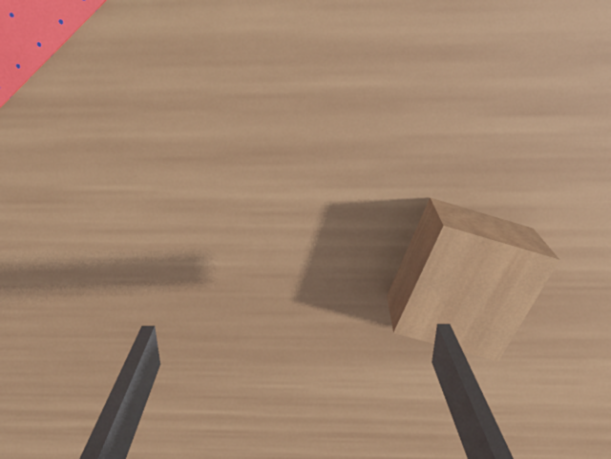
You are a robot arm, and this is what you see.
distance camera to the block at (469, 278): 148 mm
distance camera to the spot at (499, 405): 197 mm
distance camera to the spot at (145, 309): 184 mm
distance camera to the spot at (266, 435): 210 mm
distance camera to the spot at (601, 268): 168 mm
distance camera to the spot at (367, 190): 160 mm
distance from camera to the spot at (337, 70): 144 mm
